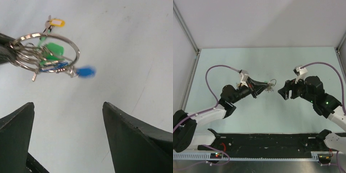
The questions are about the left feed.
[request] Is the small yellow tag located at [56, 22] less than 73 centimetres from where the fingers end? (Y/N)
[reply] Y
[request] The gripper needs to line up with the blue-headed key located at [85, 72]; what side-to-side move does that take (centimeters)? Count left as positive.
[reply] -4.1
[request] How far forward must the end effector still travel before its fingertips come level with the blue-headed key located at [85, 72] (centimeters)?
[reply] 19.3
